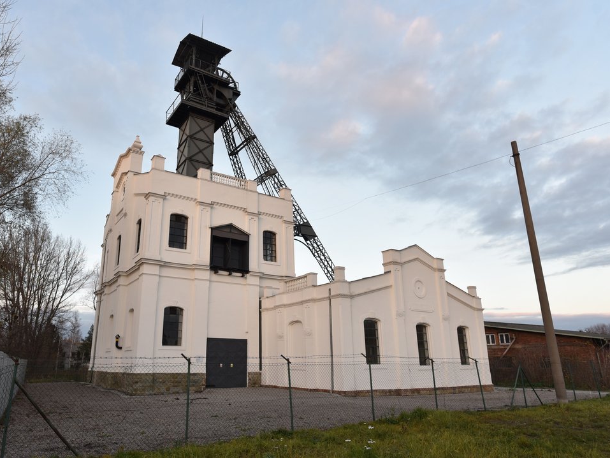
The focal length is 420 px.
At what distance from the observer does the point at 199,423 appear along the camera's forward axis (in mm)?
10415

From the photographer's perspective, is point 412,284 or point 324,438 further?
point 412,284

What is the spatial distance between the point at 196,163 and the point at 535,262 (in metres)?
19.2

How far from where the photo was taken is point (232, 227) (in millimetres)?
22744

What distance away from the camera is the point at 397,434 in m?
8.76

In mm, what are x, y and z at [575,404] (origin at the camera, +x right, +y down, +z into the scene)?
(8890, 5744, 13681)

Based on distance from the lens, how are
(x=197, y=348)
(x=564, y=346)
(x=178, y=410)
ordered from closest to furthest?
1. (x=178, y=410)
2. (x=197, y=348)
3. (x=564, y=346)

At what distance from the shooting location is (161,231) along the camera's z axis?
804 inches

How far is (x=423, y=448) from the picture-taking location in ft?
23.8

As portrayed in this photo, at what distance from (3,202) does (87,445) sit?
7.91 m

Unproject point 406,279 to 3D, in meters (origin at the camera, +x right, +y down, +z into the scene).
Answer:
(5.01, 2.46, 20.43)

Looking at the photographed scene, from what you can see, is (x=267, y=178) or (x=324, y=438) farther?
(x=267, y=178)

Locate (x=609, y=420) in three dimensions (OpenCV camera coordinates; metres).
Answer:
(7.99, 5.01, 10.93)

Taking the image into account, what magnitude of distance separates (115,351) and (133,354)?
2.94 meters

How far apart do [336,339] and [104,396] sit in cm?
987

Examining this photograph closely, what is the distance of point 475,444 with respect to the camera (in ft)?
25.3

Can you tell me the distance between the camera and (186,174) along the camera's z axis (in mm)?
25399

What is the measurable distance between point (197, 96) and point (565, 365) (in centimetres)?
2803

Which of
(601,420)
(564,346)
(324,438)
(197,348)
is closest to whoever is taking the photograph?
(324,438)

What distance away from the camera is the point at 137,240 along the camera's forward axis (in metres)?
21.2

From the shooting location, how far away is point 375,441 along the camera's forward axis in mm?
7839

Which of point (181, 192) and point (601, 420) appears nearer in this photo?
point (601, 420)

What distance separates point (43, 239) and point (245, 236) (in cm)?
2038
